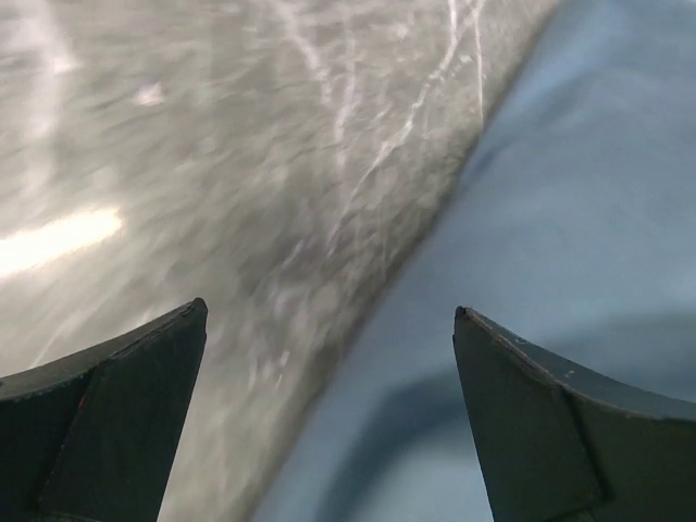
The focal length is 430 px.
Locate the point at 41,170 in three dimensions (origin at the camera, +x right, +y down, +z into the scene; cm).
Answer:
(-14.4, -4.4, 20.0)

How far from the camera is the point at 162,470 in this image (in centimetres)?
11.5

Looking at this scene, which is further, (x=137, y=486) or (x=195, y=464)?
(x=195, y=464)

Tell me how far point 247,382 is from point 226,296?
51 mm

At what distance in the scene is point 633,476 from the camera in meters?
0.058

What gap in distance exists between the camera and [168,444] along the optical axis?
0.388 feet

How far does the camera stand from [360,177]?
0.263 metres

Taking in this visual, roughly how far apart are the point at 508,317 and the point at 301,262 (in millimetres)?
122

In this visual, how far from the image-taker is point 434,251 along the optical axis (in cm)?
27.0

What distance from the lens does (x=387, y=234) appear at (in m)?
0.272

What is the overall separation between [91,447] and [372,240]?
20.4 cm

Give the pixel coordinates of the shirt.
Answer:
[566,219]

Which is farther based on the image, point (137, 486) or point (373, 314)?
point (373, 314)

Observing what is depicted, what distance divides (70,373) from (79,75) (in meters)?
0.179

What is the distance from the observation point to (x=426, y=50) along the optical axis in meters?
0.275

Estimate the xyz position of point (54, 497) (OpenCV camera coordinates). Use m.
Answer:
(-0.052, 0.041, 0.075)

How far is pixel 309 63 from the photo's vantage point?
0.807ft
